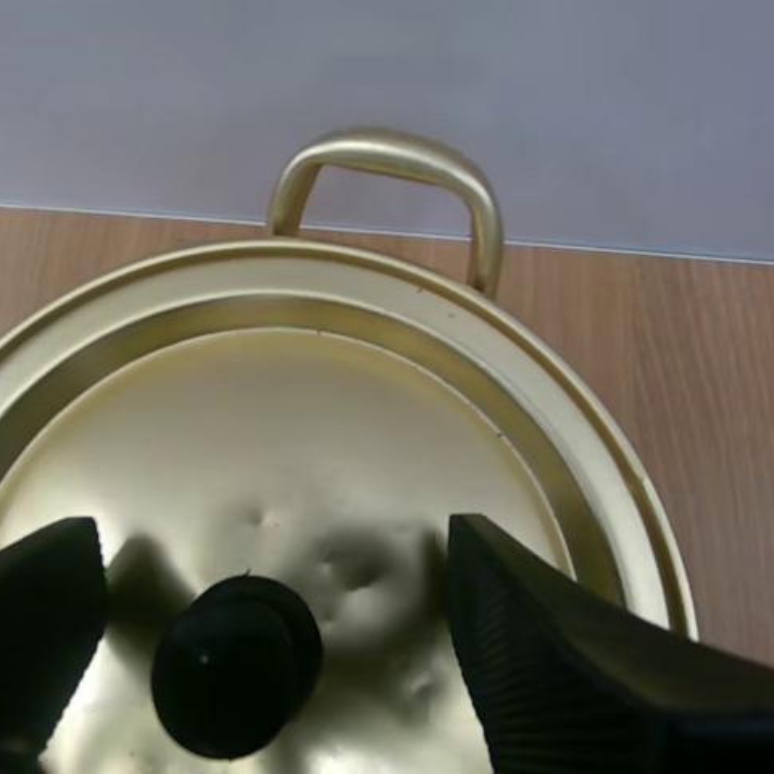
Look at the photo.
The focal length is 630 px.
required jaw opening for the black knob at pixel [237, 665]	33 millimeters
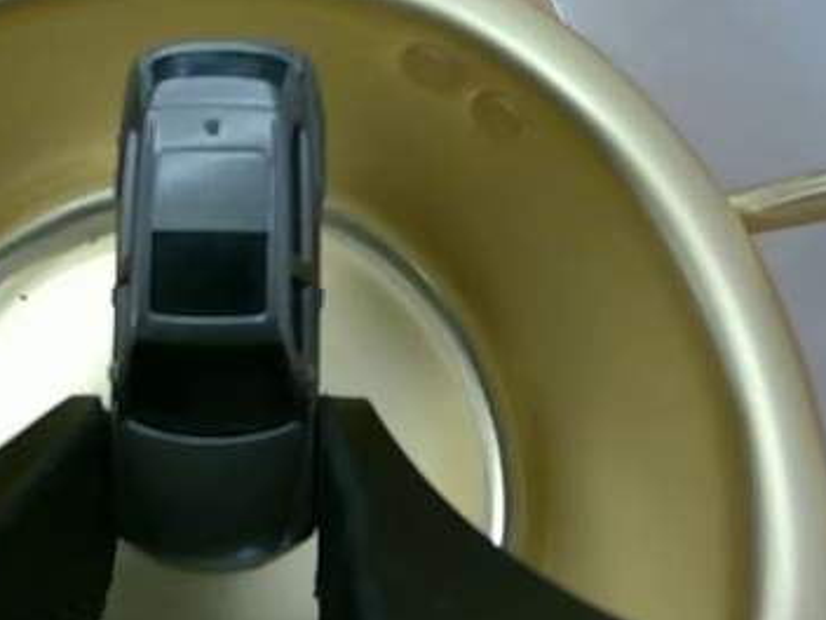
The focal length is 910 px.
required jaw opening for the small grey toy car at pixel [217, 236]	24 millimeters
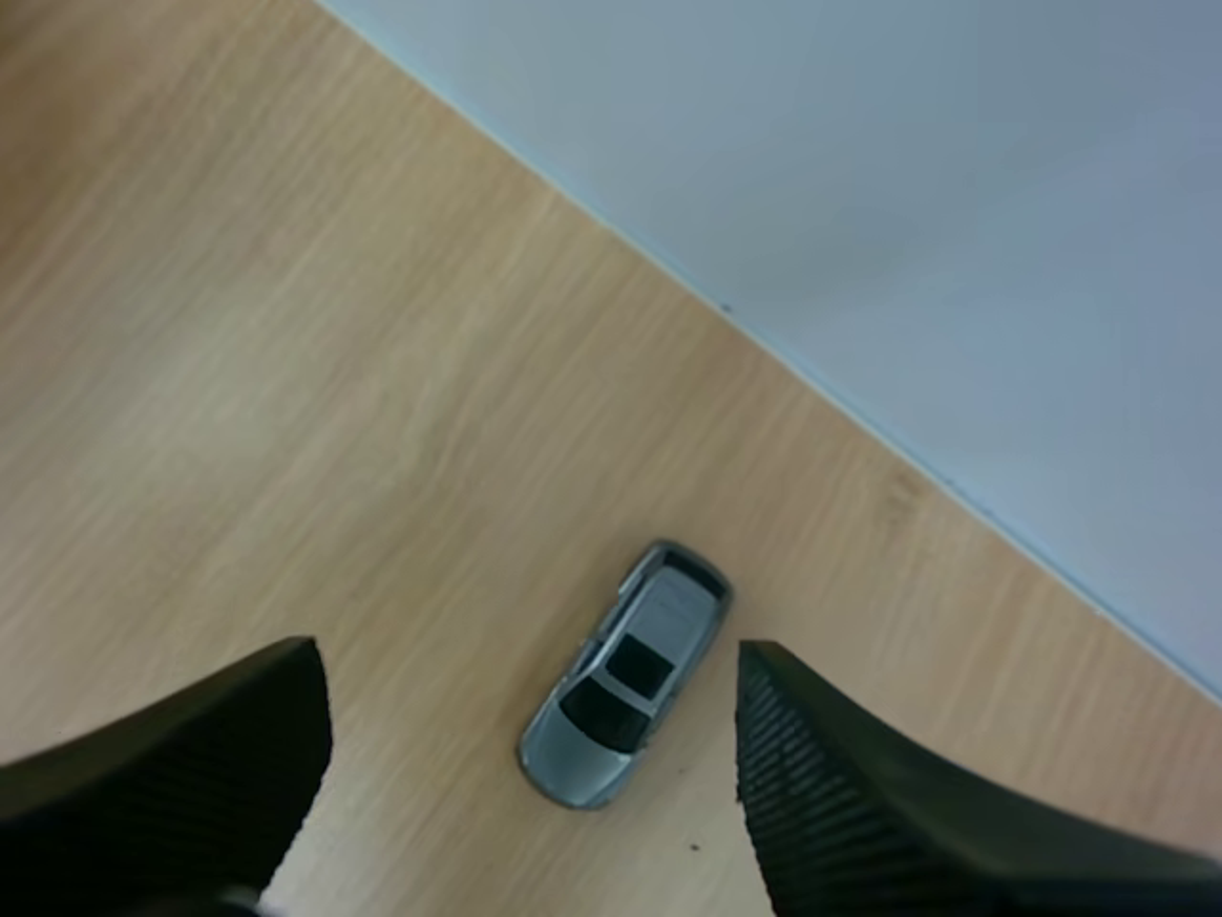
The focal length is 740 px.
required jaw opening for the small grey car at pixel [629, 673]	24 millimeters
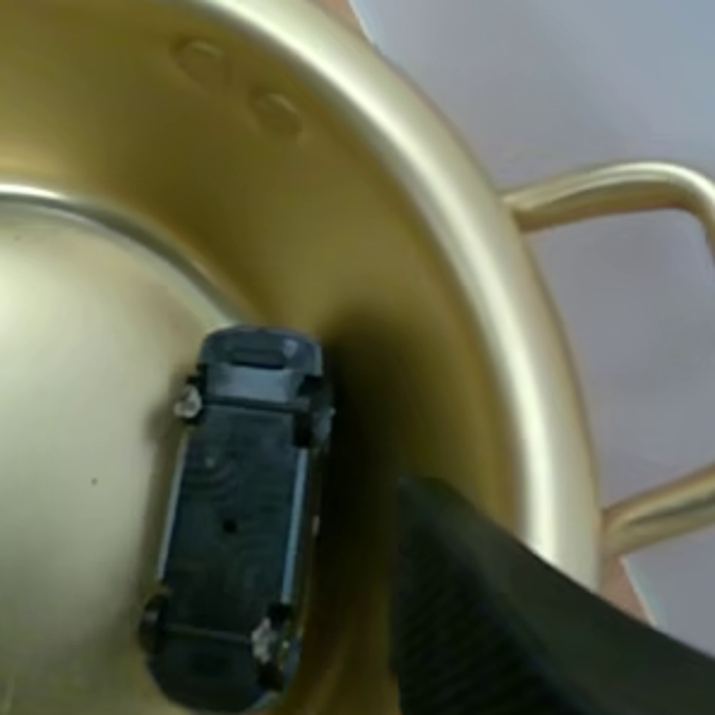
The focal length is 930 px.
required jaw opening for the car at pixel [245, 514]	26 millimeters
